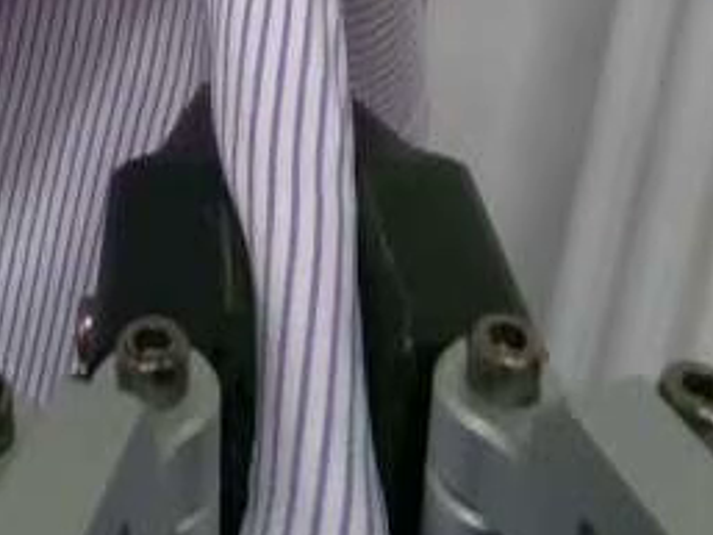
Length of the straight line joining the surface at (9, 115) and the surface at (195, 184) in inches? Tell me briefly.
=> Just about 1.9 inches.
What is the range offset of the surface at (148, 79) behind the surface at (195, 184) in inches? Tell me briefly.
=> 1.2 inches.
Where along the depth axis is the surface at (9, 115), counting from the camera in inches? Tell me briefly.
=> Depth: 5.5 inches.
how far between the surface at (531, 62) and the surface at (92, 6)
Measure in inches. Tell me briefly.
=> Roughly 15.7 inches.
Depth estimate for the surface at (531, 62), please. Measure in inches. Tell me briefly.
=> Looks like 20.1 inches.
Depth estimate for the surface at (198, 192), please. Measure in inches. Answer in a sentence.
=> The surface at (198, 192) sits about 4.4 inches away.
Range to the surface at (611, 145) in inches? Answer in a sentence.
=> Its depth is about 19.3 inches.
